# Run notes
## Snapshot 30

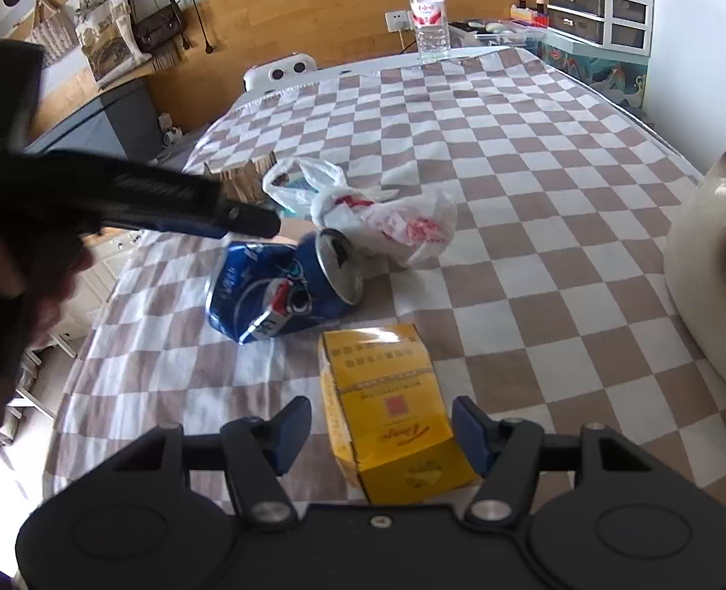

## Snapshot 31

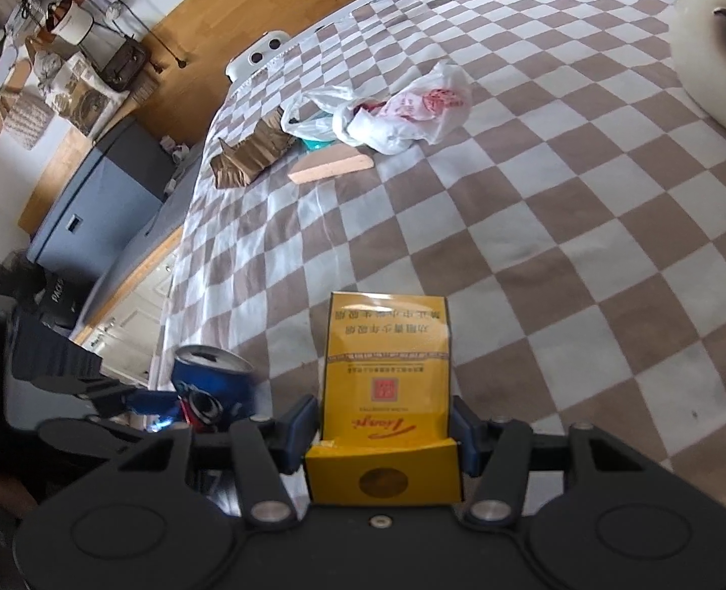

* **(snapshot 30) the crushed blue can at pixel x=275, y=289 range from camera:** 9 inches
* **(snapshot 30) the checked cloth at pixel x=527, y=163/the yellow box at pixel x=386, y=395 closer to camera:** The yellow box
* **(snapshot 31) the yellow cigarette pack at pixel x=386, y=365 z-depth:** 5 inches
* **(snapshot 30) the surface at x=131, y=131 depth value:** 44 inches
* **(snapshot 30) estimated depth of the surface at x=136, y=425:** 9 inches
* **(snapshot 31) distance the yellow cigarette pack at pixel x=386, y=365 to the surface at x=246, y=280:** 8 inches
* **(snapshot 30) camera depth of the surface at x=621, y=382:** 7 inches
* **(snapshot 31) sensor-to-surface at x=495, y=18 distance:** 13 inches
